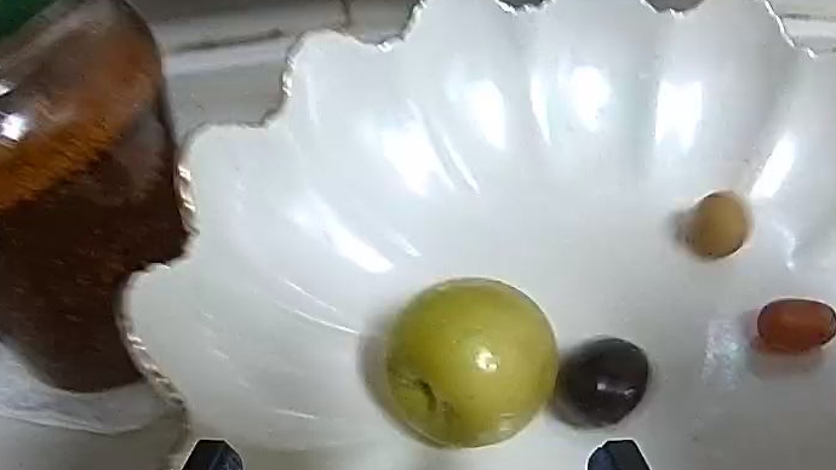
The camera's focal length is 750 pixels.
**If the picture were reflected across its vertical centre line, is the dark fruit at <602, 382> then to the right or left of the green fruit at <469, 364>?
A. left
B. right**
A.

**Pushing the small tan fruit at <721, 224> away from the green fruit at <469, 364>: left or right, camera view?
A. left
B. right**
B.

